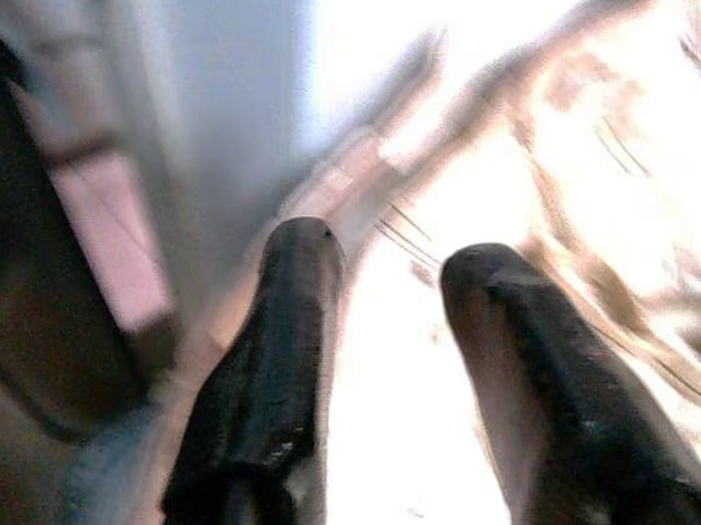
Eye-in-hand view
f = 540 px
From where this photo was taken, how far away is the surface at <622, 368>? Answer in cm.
Approx. 6.6 centimeters

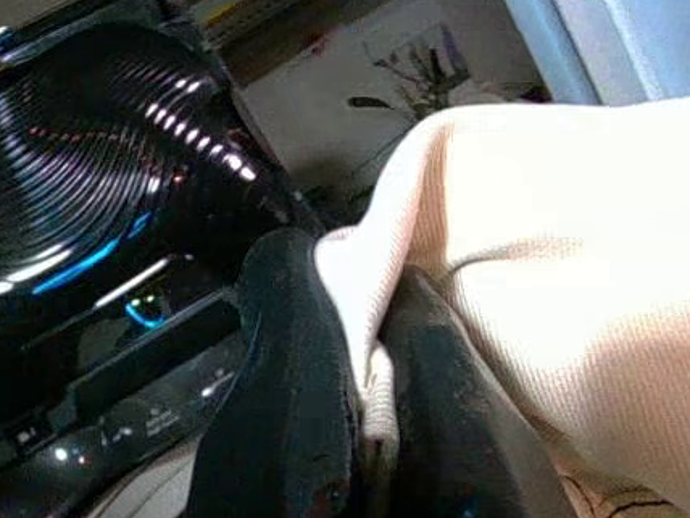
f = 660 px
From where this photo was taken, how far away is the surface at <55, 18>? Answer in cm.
Approx. 76.0 centimeters

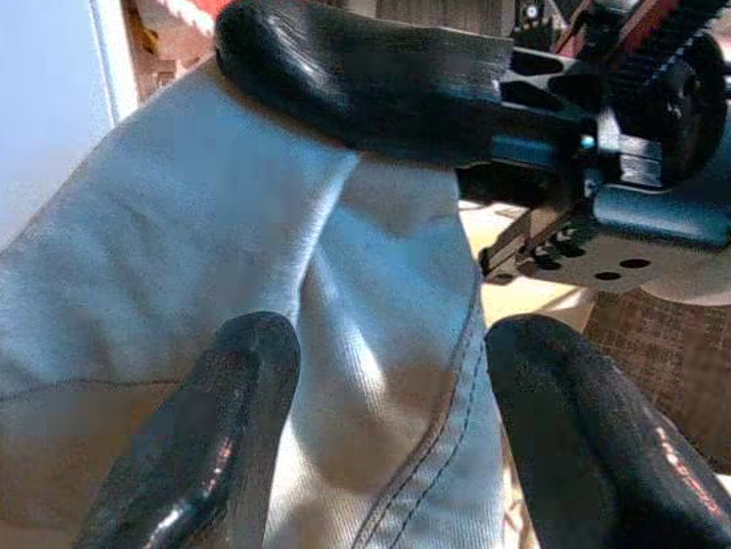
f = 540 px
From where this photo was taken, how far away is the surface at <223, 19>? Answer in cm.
Approx. 11.4 centimeters

